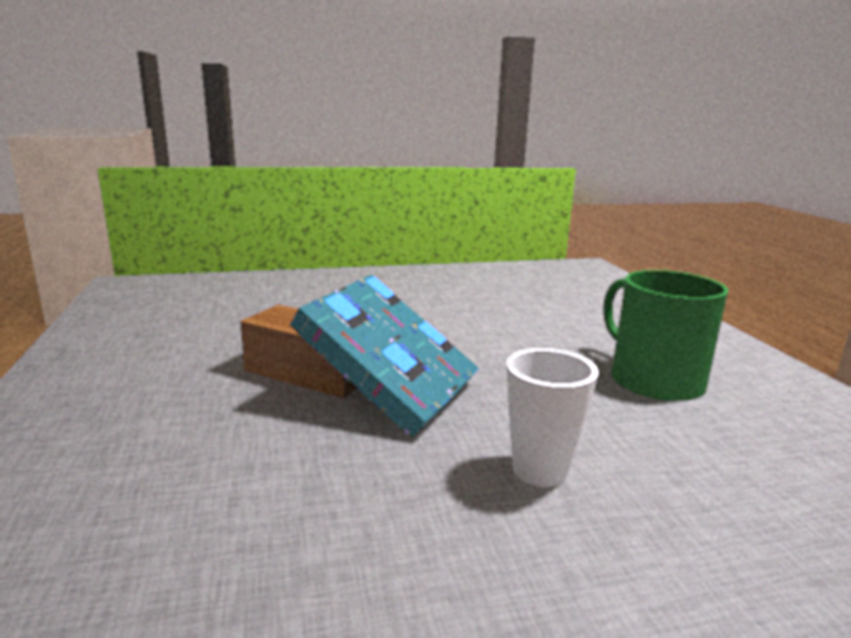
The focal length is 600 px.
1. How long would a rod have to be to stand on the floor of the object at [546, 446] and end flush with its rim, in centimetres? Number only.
7.2
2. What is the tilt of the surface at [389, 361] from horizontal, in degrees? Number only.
32
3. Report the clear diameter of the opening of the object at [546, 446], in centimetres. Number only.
5.0
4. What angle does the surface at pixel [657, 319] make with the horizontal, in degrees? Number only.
90
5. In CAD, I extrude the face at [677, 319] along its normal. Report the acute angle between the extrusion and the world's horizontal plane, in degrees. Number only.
0
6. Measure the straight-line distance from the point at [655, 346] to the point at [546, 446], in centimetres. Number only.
17.9
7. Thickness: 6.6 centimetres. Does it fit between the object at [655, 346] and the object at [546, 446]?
Yes.
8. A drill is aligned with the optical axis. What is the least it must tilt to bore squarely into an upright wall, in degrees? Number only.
21
